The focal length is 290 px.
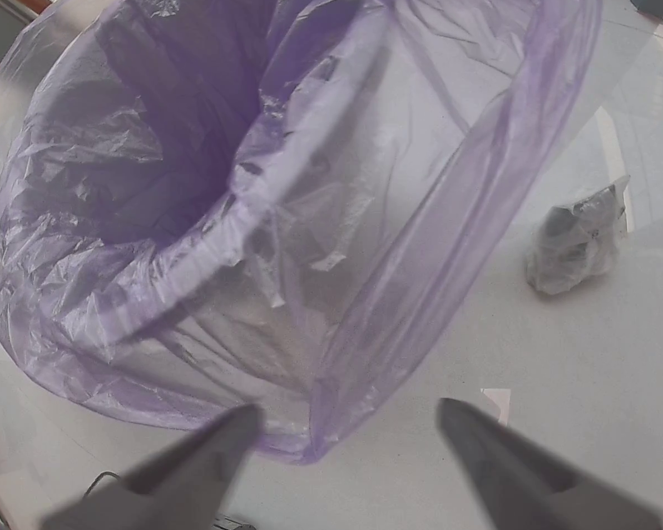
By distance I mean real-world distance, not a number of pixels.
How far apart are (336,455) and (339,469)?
16 mm

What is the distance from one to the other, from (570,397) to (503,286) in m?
0.134

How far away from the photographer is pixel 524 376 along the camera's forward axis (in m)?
0.231

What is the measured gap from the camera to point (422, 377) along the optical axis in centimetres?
26.1

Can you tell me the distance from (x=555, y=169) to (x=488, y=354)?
0.206m

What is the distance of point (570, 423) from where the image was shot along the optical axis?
208 mm

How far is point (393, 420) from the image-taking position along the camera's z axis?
0.262 meters

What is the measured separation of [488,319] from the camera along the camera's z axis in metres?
0.249

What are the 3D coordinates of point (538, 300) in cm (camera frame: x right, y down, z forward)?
(19.8, 3.5, 23.7)

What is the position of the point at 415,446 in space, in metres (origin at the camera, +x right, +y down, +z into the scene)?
(0.081, 0.181, 0.252)

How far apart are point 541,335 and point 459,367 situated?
0.284 feet

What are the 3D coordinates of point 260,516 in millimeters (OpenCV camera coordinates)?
(-93, 313, 286)

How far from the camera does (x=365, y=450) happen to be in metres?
0.265

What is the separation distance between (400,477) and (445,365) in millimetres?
128

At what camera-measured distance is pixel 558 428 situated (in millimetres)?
211

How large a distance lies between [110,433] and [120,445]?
3.3cm

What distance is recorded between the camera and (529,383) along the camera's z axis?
8.99 inches

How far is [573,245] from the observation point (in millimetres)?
180
